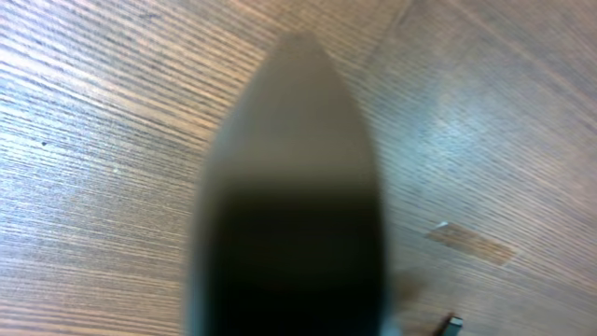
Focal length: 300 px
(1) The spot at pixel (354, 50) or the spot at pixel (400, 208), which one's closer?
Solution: The spot at pixel (354, 50)
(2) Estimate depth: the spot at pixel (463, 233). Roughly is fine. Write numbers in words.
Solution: Eight inches
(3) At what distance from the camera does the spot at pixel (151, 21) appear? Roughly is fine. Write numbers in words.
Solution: Four inches
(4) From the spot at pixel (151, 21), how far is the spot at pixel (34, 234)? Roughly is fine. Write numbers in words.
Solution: Four inches
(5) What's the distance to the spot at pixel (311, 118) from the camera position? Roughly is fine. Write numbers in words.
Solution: Five inches
